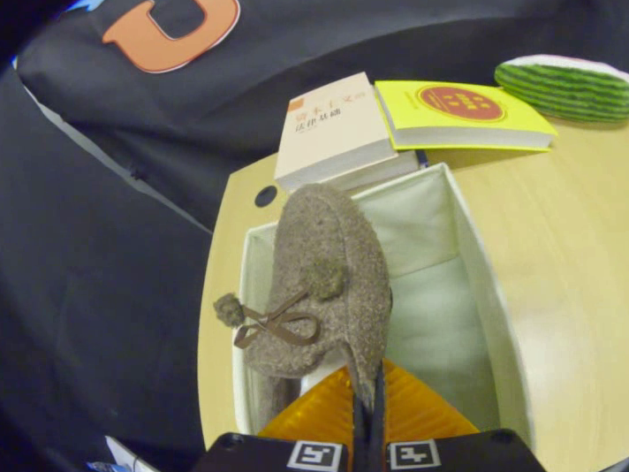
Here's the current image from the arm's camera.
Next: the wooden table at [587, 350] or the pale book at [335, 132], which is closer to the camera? the wooden table
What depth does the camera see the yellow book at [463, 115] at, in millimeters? about 340 millimeters
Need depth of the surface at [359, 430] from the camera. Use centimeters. about 7.6 centimeters
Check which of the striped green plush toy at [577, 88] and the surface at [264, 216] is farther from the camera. the surface at [264, 216]
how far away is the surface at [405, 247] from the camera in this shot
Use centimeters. about 30.2 centimeters
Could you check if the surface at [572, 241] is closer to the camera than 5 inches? no
